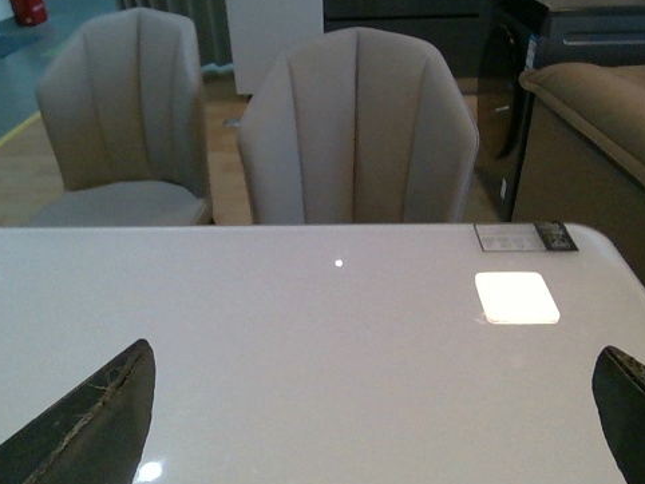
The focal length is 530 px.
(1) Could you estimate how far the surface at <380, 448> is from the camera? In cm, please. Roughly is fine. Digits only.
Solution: 49
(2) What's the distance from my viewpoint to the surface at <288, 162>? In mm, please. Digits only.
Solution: 1039
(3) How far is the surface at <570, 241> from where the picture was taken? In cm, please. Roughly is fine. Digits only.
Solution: 78
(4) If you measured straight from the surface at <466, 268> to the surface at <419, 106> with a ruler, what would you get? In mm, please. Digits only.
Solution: 398
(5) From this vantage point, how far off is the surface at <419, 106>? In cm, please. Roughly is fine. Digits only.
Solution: 101
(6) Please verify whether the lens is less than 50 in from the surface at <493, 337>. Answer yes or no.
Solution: Yes
